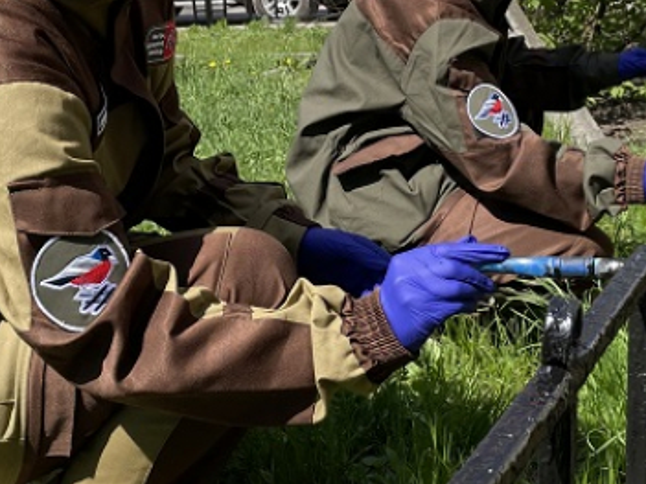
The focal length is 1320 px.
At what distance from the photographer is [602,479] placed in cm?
268

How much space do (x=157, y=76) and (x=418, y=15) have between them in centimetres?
91

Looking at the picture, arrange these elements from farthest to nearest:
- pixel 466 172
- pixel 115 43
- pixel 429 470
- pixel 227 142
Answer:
pixel 227 142 → pixel 466 172 → pixel 429 470 → pixel 115 43

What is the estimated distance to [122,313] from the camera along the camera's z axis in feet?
5.98

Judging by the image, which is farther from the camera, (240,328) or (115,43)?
(115,43)

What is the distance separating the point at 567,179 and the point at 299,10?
11.0m

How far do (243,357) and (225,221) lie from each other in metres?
0.90

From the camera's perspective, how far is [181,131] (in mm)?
2729

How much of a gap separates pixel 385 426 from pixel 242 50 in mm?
7964

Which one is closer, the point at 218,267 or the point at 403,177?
the point at 218,267

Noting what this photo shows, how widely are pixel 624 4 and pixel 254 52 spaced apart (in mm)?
4248

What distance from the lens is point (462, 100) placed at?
3.13 m

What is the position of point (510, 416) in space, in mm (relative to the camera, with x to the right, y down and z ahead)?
(183, 170, 1292)

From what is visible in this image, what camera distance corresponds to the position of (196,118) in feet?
22.1

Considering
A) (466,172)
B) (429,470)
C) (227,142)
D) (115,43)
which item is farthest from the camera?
(227,142)

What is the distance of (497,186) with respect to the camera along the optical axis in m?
3.15

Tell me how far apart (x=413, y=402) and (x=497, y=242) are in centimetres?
52

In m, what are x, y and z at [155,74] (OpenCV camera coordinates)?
(-0.32, -0.32, 2.52)

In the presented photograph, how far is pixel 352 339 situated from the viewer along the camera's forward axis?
1877 millimetres

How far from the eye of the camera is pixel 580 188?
3.19 m

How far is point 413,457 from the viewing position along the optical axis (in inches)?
108

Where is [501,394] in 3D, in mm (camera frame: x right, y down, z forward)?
(405, 346, 3015)

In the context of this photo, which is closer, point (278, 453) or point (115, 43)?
point (115, 43)
